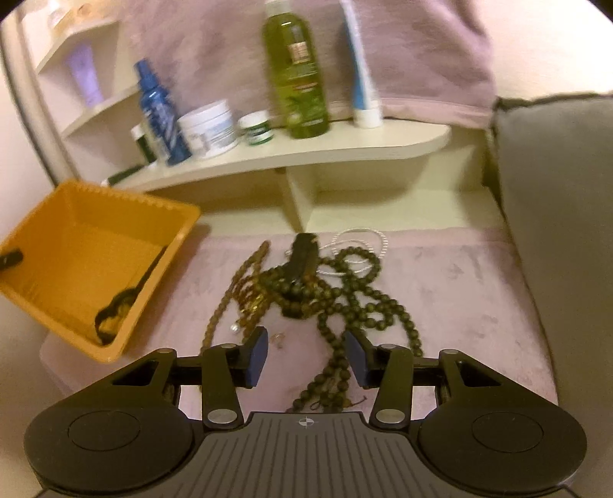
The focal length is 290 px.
Of the spot at pixel x=148, y=166 and the spot at pixel x=356, y=36, the lower depth value goes to the spot at pixel x=356, y=36.
Of the spot at pixel x=318, y=179 and the spot at pixel x=296, y=383, the lower depth value goes to the spot at pixel x=296, y=383.
Of the spot at pixel x=286, y=101 and the spot at pixel x=212, y=104, the lower depth value goes to the spot at pixel x=286, y=101.
A straight line from the spot at pixel x=208, y=282 to the spot at pixel x=286, y=101 would be 20.8cm long.
The distance from the camera to the spot at pixel x=208, y=282 is 29.9cm.
As the crow flies, the spot at pixel x=356, y=36 to the spot at pixel x=318, y=179 is 20.5cm.
